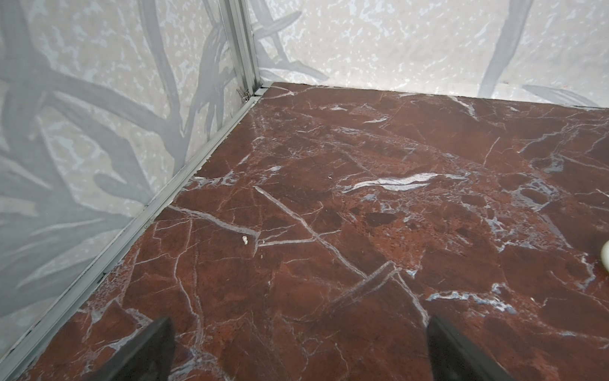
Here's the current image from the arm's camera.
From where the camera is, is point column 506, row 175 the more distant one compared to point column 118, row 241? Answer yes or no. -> no
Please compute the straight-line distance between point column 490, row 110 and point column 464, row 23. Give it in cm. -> 12
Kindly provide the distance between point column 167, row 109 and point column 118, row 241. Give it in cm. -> 17
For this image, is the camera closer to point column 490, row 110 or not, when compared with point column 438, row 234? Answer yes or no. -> no
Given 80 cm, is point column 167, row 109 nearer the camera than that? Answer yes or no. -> yes
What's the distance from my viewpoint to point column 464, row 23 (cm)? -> 34
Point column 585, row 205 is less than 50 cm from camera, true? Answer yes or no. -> yes
